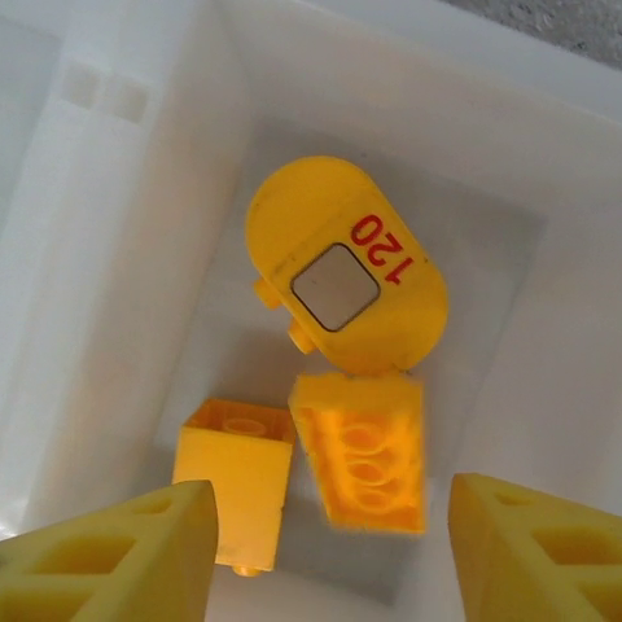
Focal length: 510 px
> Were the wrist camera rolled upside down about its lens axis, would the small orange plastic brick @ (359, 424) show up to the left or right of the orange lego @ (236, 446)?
Left
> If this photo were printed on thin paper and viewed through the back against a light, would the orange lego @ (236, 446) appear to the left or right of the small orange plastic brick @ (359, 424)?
Right
